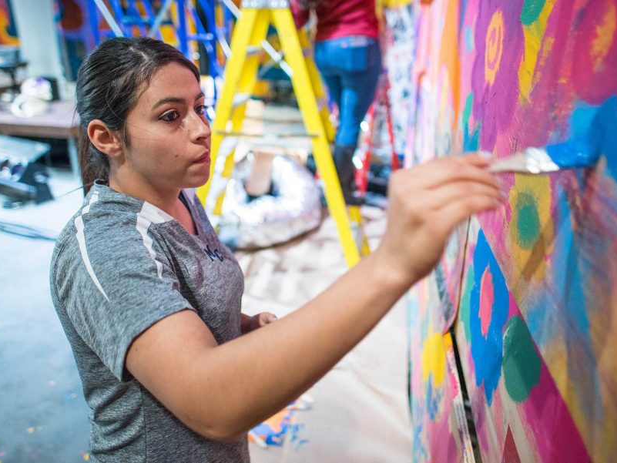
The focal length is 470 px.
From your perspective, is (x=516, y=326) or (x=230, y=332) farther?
(x=230, y=332)

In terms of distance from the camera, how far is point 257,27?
194cm

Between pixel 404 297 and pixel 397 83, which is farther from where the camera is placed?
pixel 397 83

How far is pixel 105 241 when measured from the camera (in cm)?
64

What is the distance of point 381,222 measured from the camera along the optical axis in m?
3.14

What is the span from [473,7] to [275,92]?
5.39 metres

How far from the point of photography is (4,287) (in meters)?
2.31

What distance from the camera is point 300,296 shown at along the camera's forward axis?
226 centimetres

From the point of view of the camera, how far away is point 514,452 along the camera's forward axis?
584 mm

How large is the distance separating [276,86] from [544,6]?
601 cm

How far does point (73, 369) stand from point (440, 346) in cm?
142

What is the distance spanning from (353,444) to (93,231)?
119 cm

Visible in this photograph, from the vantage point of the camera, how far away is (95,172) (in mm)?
947

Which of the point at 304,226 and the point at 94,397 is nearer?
the point at 94,397

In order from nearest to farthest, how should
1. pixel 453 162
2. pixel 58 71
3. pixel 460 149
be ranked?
1. pixel 453 162
2. pixel 460 149
3. pixel 58 71

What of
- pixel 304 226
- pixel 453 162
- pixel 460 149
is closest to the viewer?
pixel 453 162

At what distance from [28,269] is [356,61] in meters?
2.01

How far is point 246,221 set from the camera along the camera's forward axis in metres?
2.62

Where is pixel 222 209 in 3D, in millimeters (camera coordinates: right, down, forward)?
(-492, -123, 2662)

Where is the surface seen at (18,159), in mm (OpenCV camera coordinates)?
(-2109, -526, 3402)

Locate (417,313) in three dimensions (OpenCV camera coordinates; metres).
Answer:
(0.41, 0.31, 1.74)

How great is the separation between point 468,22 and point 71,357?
1837 millimetres

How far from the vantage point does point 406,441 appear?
151 cm
